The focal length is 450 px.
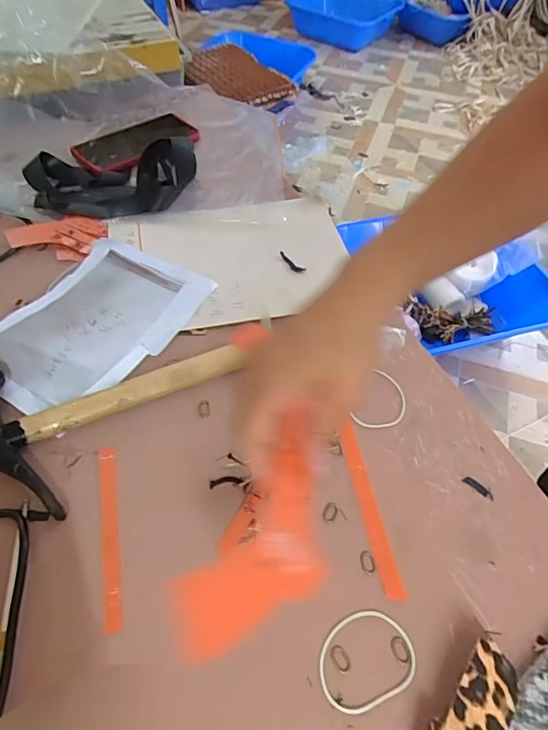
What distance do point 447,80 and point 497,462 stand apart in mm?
2542

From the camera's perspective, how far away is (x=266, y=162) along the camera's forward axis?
610mm

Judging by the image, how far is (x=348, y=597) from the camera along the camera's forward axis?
31.3 cm

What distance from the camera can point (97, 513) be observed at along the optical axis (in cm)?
33.8

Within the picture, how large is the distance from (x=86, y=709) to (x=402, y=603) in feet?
0.684

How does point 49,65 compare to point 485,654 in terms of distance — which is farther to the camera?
point 49,65

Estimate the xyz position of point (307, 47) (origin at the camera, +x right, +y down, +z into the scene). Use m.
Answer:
(0.164, -1.563, 2.213)

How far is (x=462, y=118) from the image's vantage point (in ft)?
6.712

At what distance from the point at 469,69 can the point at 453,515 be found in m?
2.685

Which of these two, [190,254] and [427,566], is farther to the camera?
[190,254]

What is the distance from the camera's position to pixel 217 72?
3.778ft

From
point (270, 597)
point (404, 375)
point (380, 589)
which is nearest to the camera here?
point (270, 597)

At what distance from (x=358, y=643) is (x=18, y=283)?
1.514 feet

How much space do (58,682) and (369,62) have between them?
9.284ft

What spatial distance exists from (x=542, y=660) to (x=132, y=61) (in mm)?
790

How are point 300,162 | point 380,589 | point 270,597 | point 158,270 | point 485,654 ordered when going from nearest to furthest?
point 270,597, point 485,654, point 380,589, point 158,270, point 300,162

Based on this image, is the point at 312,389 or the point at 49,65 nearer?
the point at 312,389

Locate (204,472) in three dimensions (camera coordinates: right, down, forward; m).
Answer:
(-0.056, 0.087, 0.363)

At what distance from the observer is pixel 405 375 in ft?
1.390

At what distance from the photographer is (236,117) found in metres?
0.685

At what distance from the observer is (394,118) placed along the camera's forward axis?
2.044 metres

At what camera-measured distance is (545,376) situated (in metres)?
1.265

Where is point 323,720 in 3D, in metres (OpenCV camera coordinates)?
(0.030, 0.217, 0.273)
